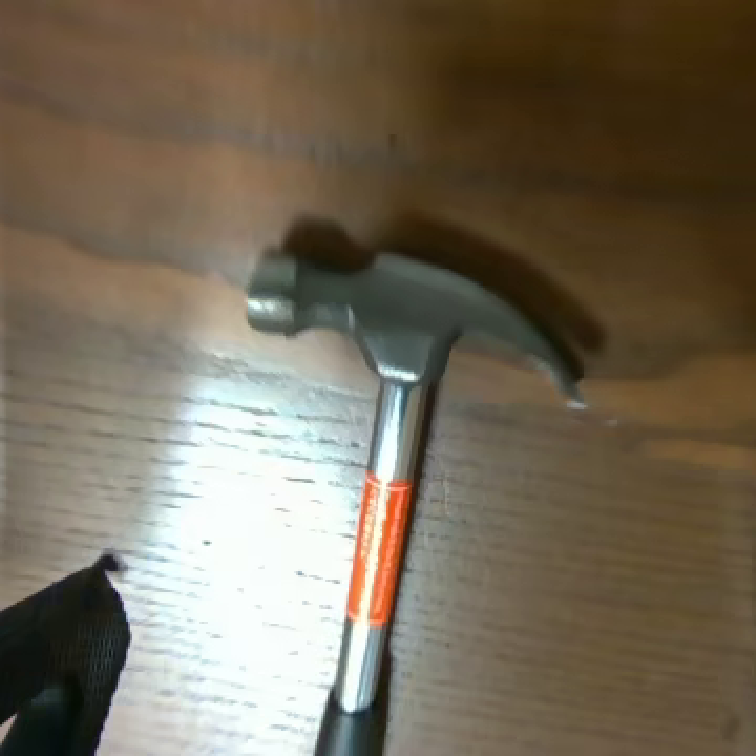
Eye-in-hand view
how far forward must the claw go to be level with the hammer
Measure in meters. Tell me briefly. Something like 0.050 meters.
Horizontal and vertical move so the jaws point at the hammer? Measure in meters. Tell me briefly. Roughly 0.008 meters to the left and 0.030 meters up.
